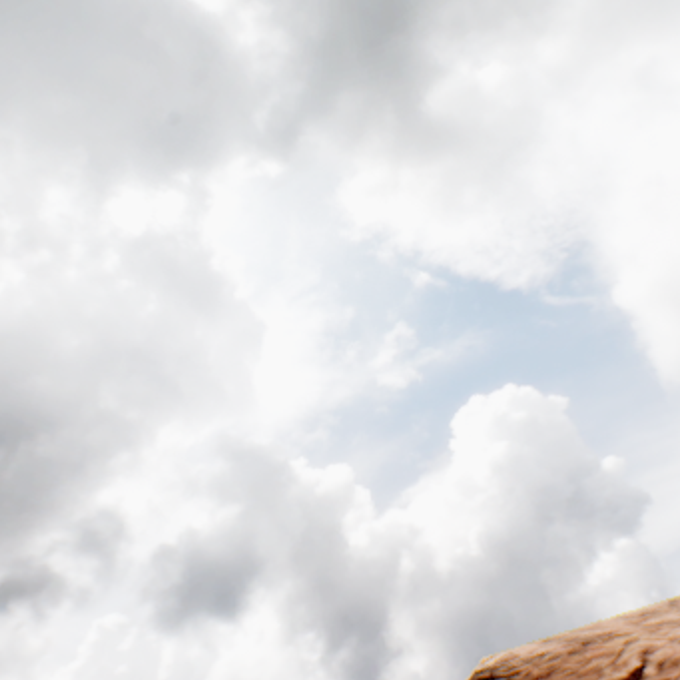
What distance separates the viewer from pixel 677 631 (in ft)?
62.0

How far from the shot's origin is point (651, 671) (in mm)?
17080

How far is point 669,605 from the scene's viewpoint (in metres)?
21.8

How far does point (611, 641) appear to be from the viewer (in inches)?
742

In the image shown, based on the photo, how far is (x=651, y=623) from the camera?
796 inches
